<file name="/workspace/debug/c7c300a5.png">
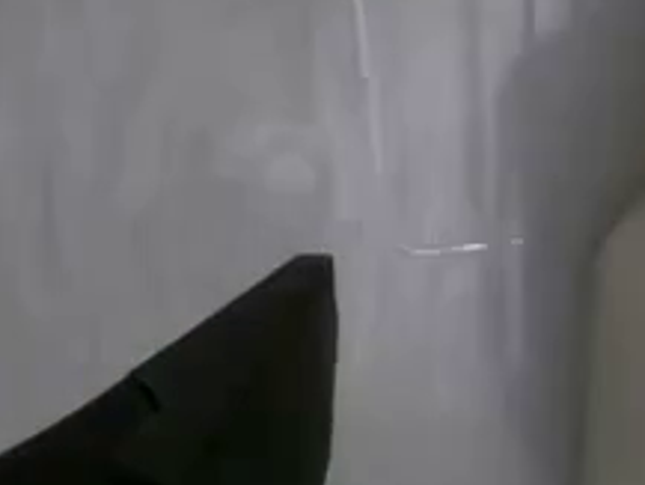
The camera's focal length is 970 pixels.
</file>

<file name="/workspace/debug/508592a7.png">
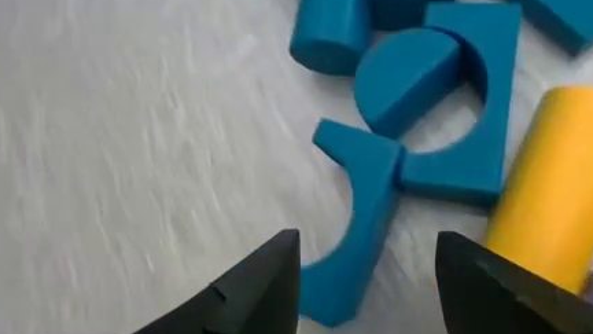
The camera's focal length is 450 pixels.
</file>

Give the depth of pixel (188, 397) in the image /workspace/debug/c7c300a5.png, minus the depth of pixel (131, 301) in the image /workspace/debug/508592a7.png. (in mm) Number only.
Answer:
-120
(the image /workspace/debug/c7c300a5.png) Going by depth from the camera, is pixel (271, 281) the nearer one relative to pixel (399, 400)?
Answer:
yep
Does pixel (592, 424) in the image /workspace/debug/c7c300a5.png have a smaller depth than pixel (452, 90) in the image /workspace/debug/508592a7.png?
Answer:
nope
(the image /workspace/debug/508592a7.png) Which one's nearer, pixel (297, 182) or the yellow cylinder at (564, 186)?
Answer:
yellow cylinder at (564, 186)
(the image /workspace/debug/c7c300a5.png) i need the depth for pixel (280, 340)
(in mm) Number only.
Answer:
83
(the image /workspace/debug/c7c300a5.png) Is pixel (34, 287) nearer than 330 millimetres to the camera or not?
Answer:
yep
